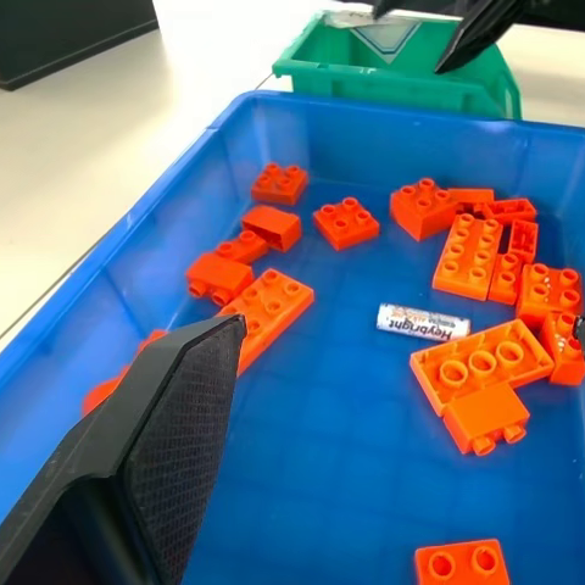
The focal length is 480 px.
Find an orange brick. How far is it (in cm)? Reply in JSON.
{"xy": [346, 224], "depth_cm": 27.8}
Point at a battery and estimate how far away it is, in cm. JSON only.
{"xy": [400, 319], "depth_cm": 23.4}
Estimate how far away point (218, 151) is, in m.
0.271
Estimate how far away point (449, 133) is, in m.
0.292
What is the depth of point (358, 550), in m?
0.174
